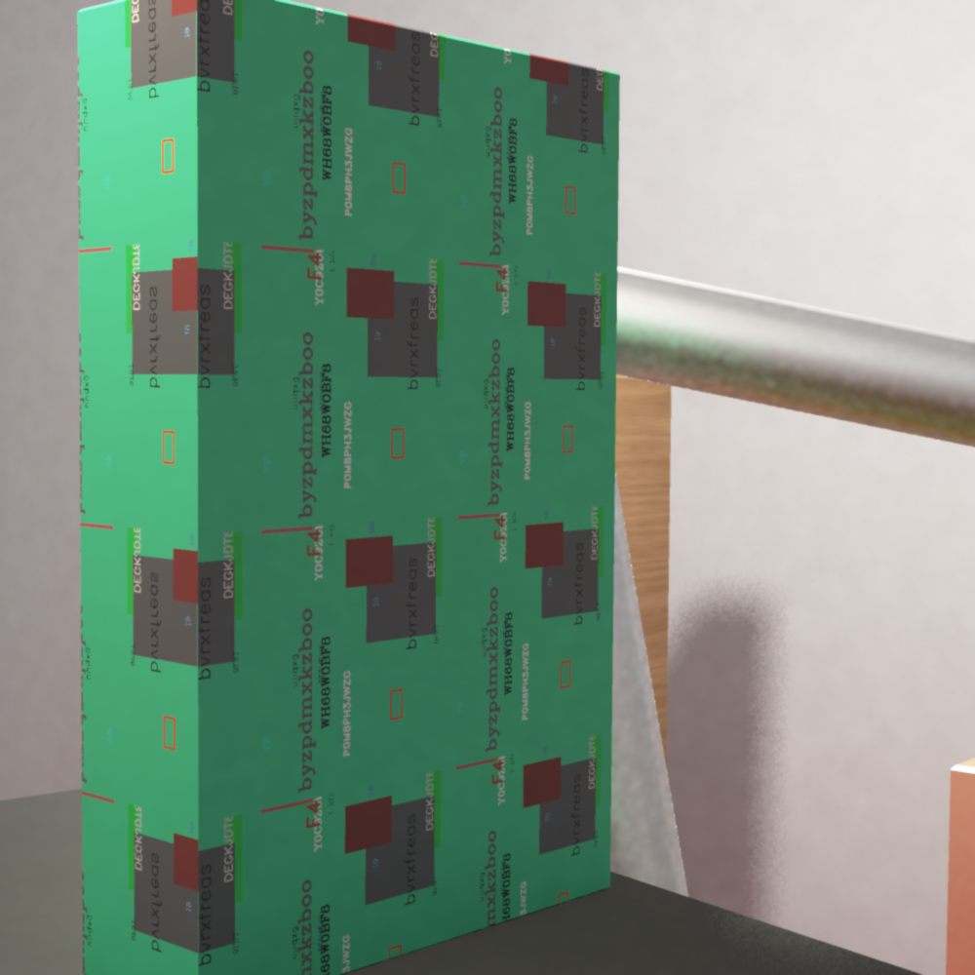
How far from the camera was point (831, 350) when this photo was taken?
813mm

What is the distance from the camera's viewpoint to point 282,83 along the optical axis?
0.510 meters

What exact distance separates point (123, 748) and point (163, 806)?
24 millimetres

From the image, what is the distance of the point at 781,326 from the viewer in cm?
81.5

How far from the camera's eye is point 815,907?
320.2 cm

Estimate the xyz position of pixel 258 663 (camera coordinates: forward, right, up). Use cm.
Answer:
(51.3, -6.7, -5.2)

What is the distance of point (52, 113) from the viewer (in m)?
4.392

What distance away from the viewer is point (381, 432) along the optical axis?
54.5 cm

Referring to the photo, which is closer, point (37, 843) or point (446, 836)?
point (446, 836)

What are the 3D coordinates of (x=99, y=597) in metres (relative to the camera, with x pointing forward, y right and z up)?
(0.528, -0.117, -0.033)

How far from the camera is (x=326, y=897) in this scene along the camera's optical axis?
1.762 ft

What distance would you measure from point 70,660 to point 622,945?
4.024m

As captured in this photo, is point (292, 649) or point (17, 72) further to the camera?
point (17, 72)

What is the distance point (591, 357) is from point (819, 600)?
262.7cm

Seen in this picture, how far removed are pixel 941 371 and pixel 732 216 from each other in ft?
8.157

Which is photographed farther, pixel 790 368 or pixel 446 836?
pixel 790 368

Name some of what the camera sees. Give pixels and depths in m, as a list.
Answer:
- box (339,486): 0.533 m

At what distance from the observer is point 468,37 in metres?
3.597
